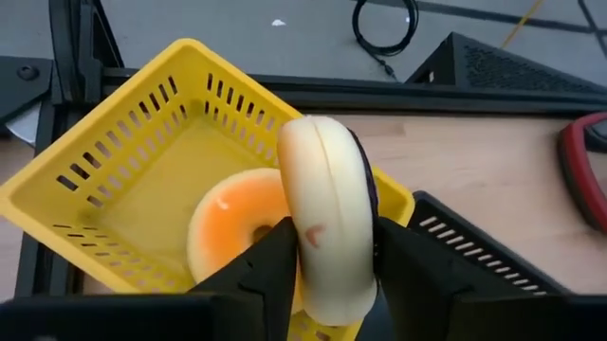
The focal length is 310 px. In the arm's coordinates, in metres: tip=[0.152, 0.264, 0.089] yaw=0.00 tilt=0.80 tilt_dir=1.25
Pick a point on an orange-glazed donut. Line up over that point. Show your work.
Orange-glazed donut: pixel (232, 232)
Going straight down, the gripper lands at: (334, 227)
Error right in the picture ≈ -0.031 m
Error up in the picture ≈ 0.010 m
Picture right, in the arm's axes = (cos(yaw), sin(yaw)) = (cos(0.00), sin(0.00)) = (1.000, 0.000)
Picture up, in the arm's axes = (-sin(yaw), cos(yaw)) = (0.000, 1.000)
Move = error right × picture right + error up × picture up = -0.031 × (1.000, 0.000) + 0.010 × (0.000, 1.000) = (-0.031, 0.010) m
Goal = tip + move = (0.152, 0.264) + (-0.031, 0.010) = (0.121, 0.274) m
Distance to move = √((-0.031)² + 0.010²) = 0.033 m
Already lined up (within 0.02 m)? 0.033 ≥ 0.02, so no
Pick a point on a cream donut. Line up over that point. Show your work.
Cream donut: pixel (326, 223)
Going straight down, the gripper lands at: (334, 227)
Error right in the picture ≈ -0.010 m
Error up in the picture ≈ -0.003 m
Picture right, in the arm's axes = (cos(yaw), sin(yaw)) = (cos(0.00), sin(0.00)) = (1.000, 0.000)
Picture up, in the arm's axes = (-sin(yaw), cos(yaw)) = (0.000, 1.000)
Move = error right × picture right + error up × picture up = -0.010 × (1.000, 0.000) + (-0.003) × (0.000, 1.000) = (-0.010, -0.003) m
Goal = tip + move = (0.152, 0.264) + (-0.010, -0.003) = (0.142, 0.261) m
Distance to move = √((-0.010)² + (-0.003)²) = 0.010 m
Already lined up (within 0.02 m)? 0.010 < 0.02, so yes
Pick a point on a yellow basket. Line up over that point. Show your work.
Yellow basket: pixel (113, 189)
Going straight down, the gripper lands at: (334, 227)
Error right in the picture ≈ -0.098 m
Error up in the picture ≈ 0.034 m
Picture right, in the arm's axes = (cos(yaw), sin(yaw)) = (cos(0.00), sin(0.00)) = (1.000, 0.000)
Picture up, in the arm's axes = (-sin(yaw), cos(yaw)) = (0.000, 1.000)
Move = error right × picture right + error up × picture up = -0.098 × (1.000, 0.000) + 0.034 × (0.000, 1.000) = (-0.098, 0.034) m
Goal = tip + move = (0.152, 0.264) + (-0.098, 0.034) = (0.054, 0.298) m
Distance to move = √((-0.098)² + 0.034²) = 0.104 m
Already lined up (within 0.02 m)? 0.104 ≥ 0.02, so no
